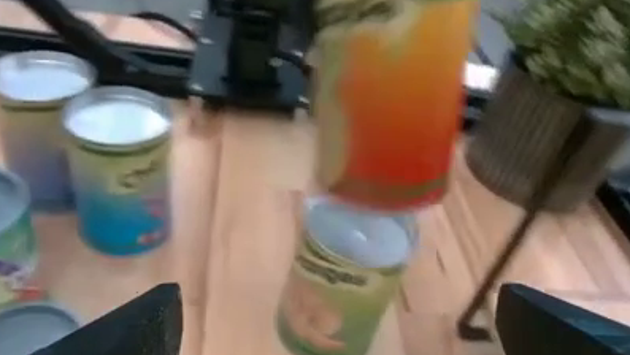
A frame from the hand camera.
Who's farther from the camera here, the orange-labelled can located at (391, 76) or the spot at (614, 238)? The spot at (614, 238)
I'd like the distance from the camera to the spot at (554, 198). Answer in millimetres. 489 mm
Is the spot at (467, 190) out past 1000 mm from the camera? Nope
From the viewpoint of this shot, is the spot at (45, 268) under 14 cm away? Nope
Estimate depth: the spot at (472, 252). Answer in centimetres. 43.6 cm
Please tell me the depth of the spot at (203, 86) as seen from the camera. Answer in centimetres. 52.4 cm
